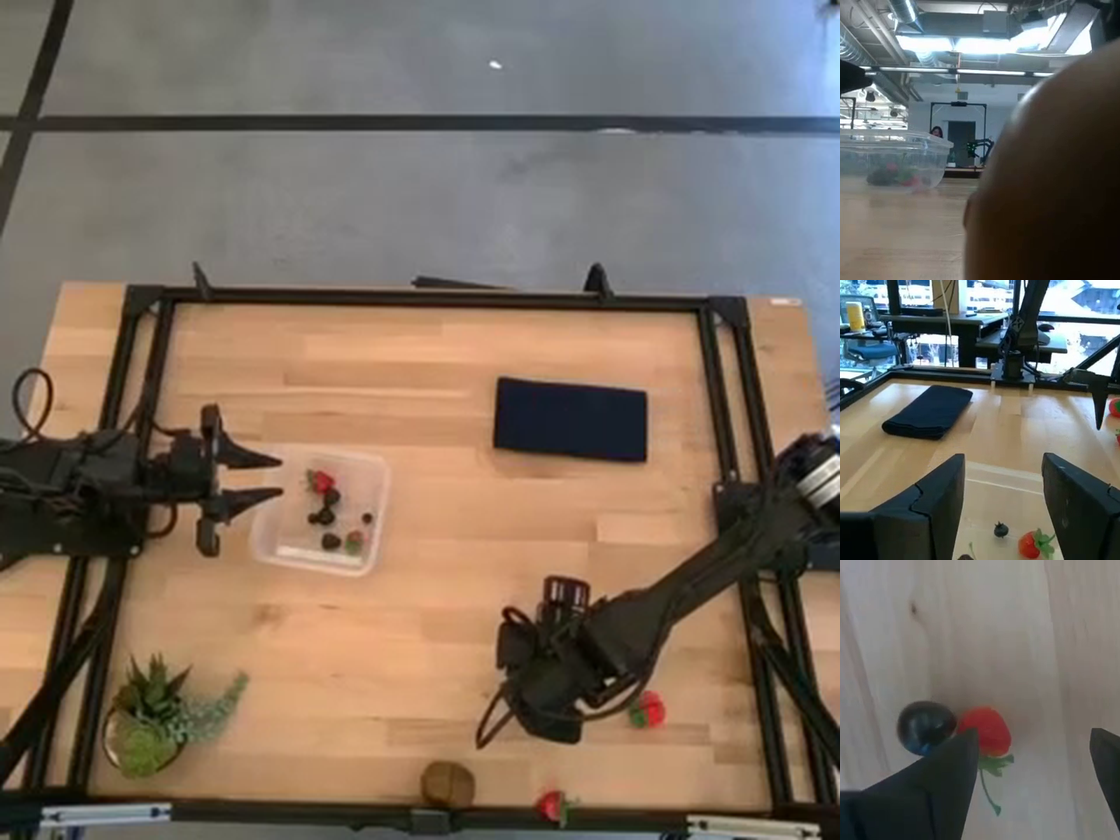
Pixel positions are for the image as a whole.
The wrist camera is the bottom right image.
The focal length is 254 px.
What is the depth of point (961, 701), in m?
0.131
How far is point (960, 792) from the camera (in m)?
0.076
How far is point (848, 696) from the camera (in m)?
0.127
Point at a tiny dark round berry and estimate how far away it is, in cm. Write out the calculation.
Location: (925, 726)
Edge pixels: (901, 742), (948, 708)
Size in pixels = √((948 − 901)² + (742 − 708)²) = 58 px
Real size ≈ 2.6 cm
Distance = focal length × real size / size in pixels = 254 × 2.6 / 58 = 11.4 cm
